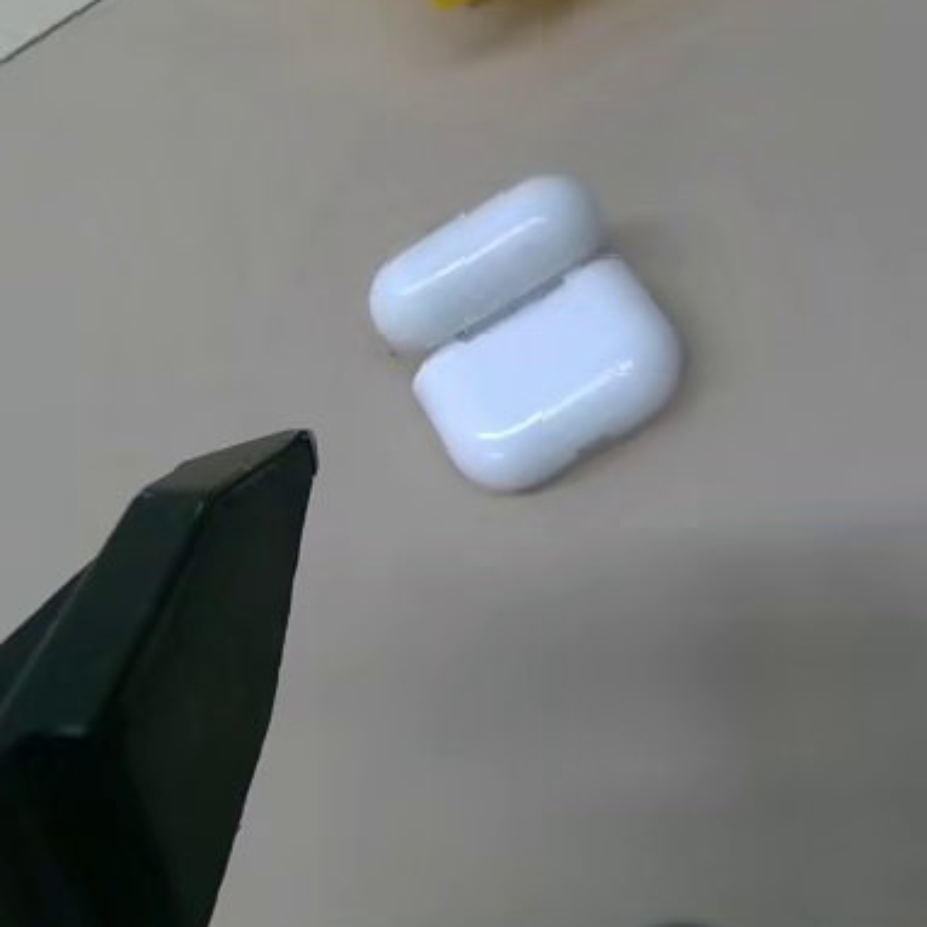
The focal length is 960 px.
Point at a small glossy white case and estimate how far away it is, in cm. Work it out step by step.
Pixel: (555, 357)
Edge pixels: (460, 219), (594, 449)
Span in pixels = √((594 − 460)² + (449 − 219)²) = 266 px
True span ≈ 4.9 cm
Depth = focal length × true span ÷ span in pixels = 960 × 4.9 ÷ 266 = 17.7 cm
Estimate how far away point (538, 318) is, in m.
0.18
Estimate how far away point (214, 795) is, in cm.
7.3
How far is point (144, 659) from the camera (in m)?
0.06
